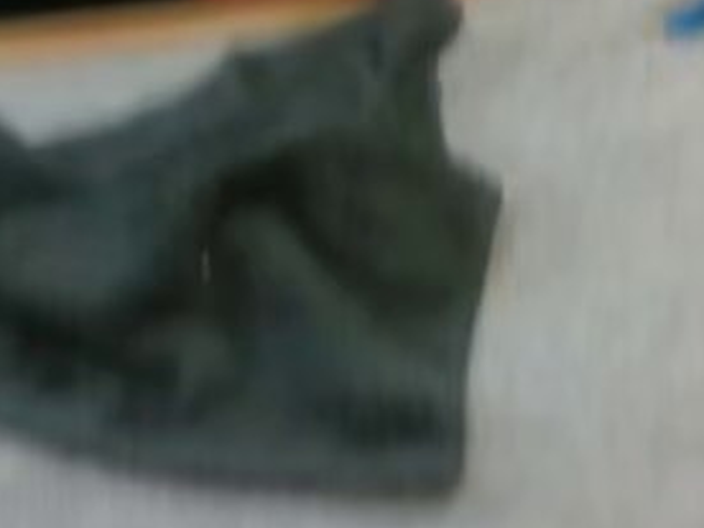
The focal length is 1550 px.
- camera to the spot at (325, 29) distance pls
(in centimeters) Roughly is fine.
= 76
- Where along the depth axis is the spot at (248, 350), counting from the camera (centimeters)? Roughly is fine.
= 59
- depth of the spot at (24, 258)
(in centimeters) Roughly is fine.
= 62
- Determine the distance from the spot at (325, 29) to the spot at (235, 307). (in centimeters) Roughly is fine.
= 22
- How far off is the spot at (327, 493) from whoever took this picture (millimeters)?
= 548
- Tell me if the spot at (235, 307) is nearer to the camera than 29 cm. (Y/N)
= N
